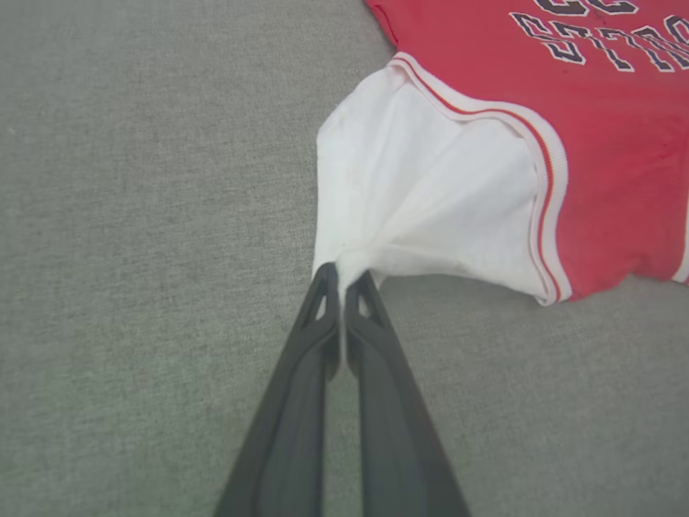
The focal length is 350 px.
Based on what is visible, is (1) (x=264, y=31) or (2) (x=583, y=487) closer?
(2) (x=583, y=487)

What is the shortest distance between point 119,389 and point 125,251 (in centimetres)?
5.6

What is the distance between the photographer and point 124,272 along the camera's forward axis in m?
0.149

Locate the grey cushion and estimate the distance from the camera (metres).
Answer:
(80, 215), 0.159 metres

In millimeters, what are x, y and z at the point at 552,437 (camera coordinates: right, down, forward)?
(83, 72, 136)

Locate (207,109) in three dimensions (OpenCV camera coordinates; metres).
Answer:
(-0.073, -0.080, 0.187)

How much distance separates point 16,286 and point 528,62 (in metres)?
0.287

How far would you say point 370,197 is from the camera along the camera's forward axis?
13.4 centimetres

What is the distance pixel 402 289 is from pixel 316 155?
0.080 meters

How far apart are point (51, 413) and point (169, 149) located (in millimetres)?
122

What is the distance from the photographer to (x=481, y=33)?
0.716ft

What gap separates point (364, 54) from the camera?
21.2 centimetres

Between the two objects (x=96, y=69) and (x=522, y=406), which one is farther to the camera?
(x=96, y=69)

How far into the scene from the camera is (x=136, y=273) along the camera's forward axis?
149 millimetres

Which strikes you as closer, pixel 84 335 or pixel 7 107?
pixel 84 335

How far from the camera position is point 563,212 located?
0.495ft

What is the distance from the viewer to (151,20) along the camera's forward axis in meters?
0.225

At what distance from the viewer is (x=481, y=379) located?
0.141 m
